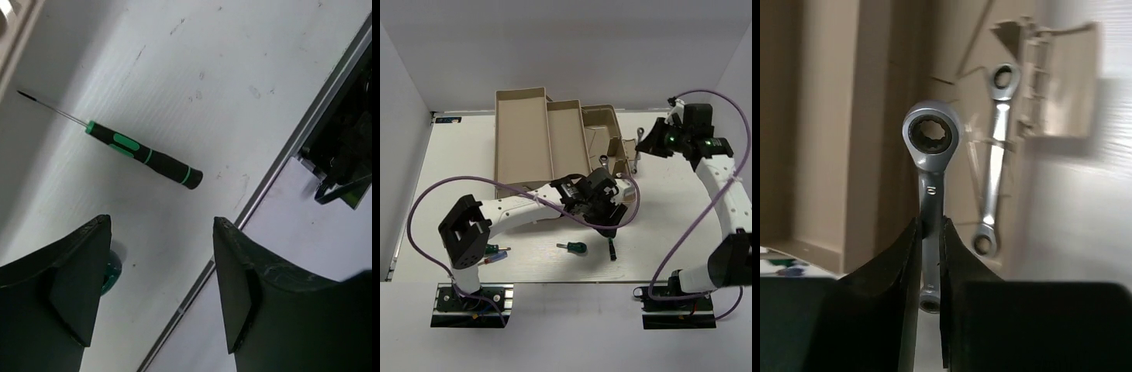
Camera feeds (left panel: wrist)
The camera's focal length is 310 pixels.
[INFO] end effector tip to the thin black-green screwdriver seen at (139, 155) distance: 94 millimetres
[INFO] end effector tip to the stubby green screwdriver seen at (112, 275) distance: 106 millimetres
